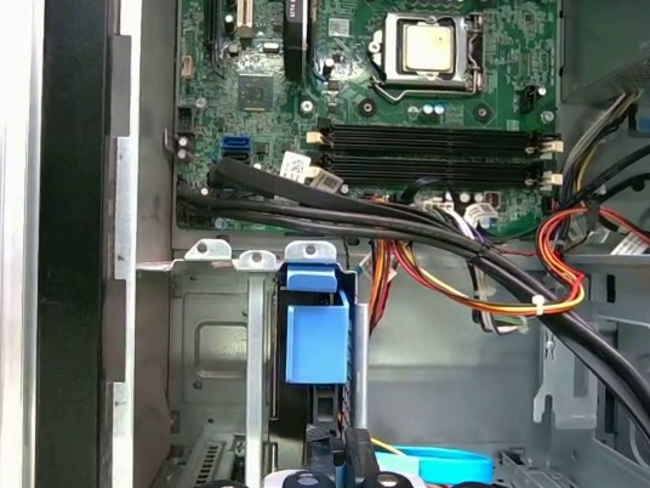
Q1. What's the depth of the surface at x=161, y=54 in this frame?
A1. I'd say 27.3 centimeters.

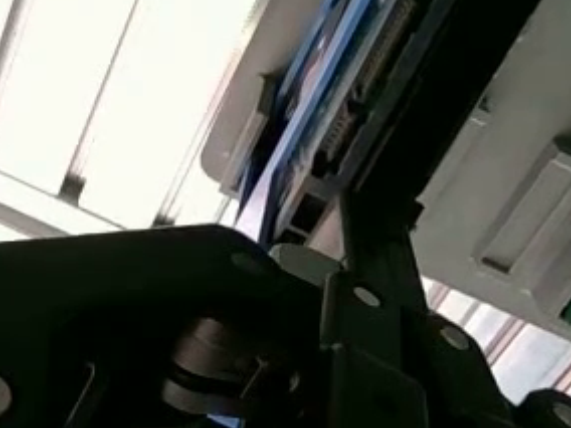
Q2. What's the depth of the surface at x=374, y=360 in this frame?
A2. I'd say 10.1 centimeters.

